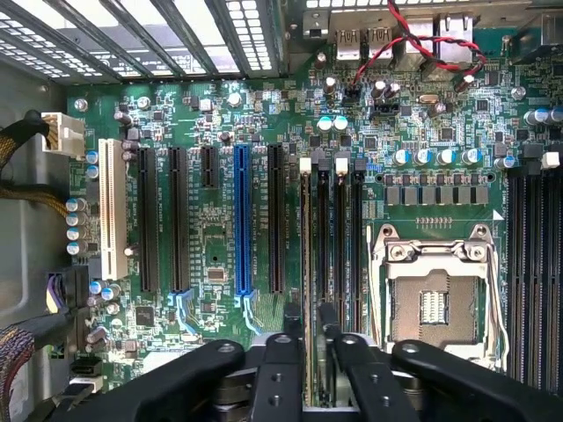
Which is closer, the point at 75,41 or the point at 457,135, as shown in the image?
the point at 75,41

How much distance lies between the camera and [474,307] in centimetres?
20.7

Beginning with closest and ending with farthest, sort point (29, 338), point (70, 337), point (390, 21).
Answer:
point (29, 338), point (390, 21), point (70, 337)

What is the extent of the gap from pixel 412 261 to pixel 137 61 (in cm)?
19.5

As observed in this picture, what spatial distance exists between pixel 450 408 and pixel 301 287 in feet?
0.425

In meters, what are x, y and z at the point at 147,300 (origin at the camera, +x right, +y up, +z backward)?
(-0.086, -0.055, -0.222)

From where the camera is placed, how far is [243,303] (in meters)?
0.210

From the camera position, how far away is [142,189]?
212mm

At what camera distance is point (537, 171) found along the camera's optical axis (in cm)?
18.7

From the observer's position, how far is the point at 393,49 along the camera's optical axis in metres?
0.197

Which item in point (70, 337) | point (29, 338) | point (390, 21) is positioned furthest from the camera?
point (70, 337)

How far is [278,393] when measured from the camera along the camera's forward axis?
77 mm

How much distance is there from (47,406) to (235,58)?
24.1 centimetres

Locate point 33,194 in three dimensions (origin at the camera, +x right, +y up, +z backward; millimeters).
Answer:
(-144, 12, -200)

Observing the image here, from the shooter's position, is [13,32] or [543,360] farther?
[543,360]

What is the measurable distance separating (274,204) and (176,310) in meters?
0.093

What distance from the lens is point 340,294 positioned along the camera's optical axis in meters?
0.211

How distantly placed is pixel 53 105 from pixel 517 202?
291mm

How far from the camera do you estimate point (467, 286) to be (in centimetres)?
20.7

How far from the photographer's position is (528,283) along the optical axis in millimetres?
205

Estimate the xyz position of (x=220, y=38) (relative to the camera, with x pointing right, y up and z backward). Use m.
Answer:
(-0.029, 0.085, -0.165)

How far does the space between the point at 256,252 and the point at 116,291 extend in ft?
0.304
